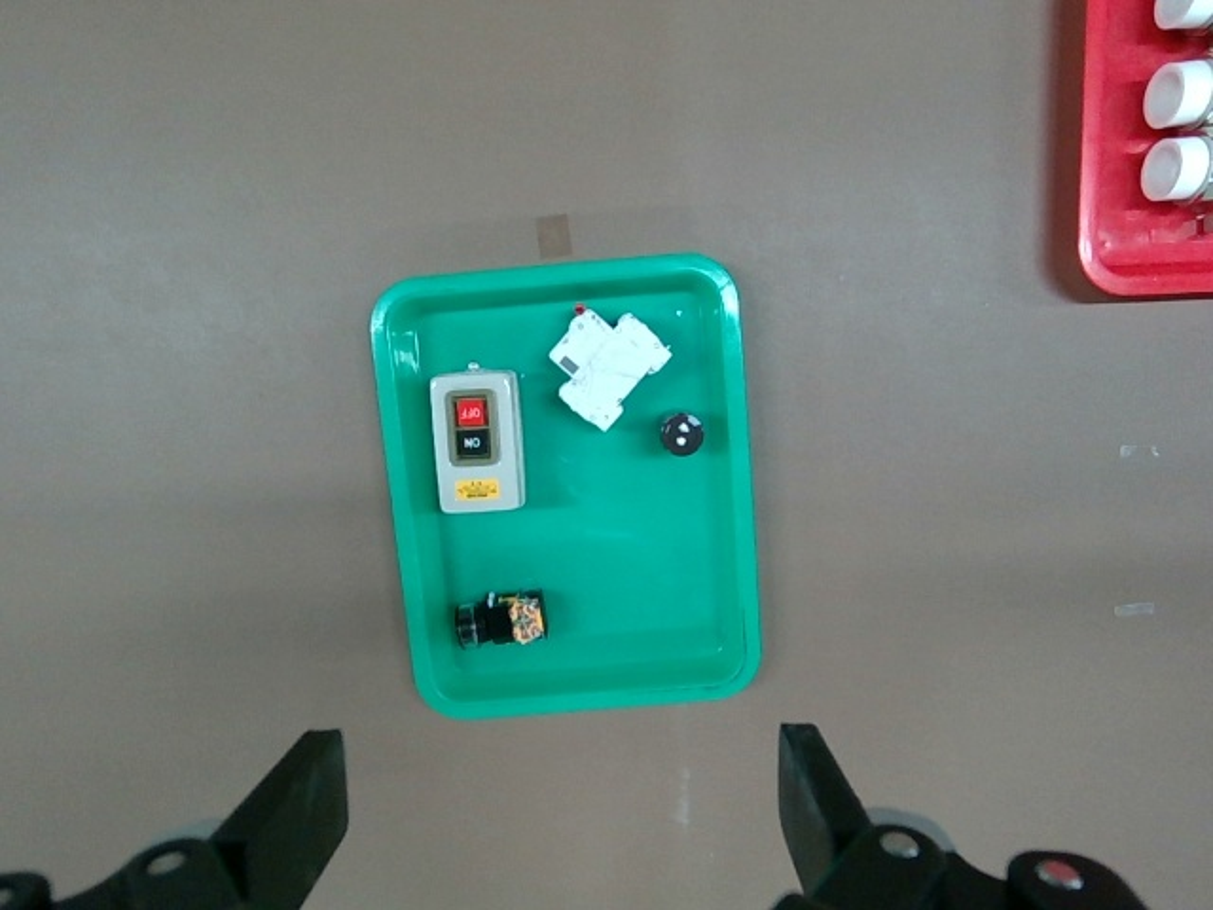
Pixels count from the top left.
Prompt: Looking through the camera, how would the green tray @ (633,535) have to move, left/right, up/down and forward/back, to end up at the plain red tray @ (1143,247)?
Response: right by 15.0 inches, up by 8.5 inches, back by 1.0 inches

Prompt: Does the green tray @ (633,535) measure less than 5 inches in width? (yes/no)
Response: no

